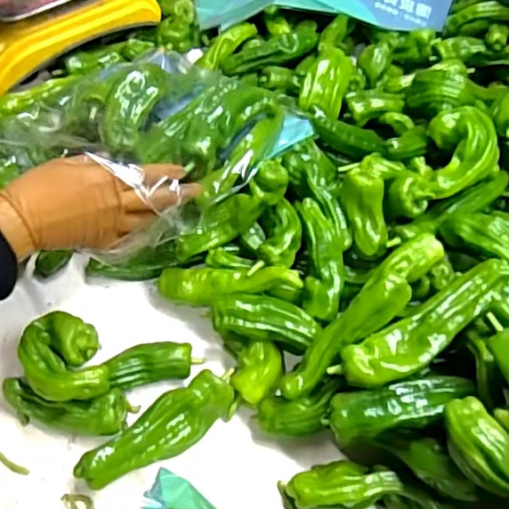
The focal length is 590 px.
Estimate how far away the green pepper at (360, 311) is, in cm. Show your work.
Edges: (434, 235), (290, 399)
Physical size ≈ 19.8 cm
Size in pixels = √((434 - 290)² + (399 - 235)²) = 218 px
Depth = focal length × physical size / size in pixels = 590 × 19.8 / 218 = 53.6 cm
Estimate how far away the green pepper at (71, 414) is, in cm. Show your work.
Edges: (2, 393), (138, 408)
Physical size ≈ 12.6 cm
Size in pixels = √((138 - 2)² + (408 - 393)²) = 137 px
Depth = focal length × physical size / size in pixels = 590 × 12.6 / 137 = 54.3 cm
